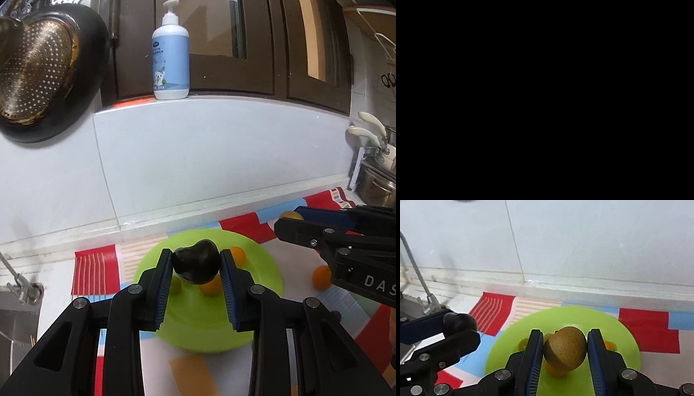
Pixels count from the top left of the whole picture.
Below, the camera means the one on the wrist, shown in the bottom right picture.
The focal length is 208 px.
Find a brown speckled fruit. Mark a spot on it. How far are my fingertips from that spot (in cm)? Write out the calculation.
Where the fingertips would meet: at (566, 336), depth: about 12.9 cm
Brown speckled fruit: at (565, 348), depth: about 11.1 cm
Ahead = object depth - fingertip depth = 11.1 - 12.9 = -1.8 cm
Right of the fingertips: about -0.1 cm
Down from the fingertips: about 0.1 cm
Distance = sqrt(ahead^2 + right^2 + down^2) = sqrt((-1.8)^2 + (-0.1)^2 + 0.1^2) = 1.8 cm
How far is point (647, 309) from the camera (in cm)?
33.0
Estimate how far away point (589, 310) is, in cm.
34.5
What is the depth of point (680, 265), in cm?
28.7
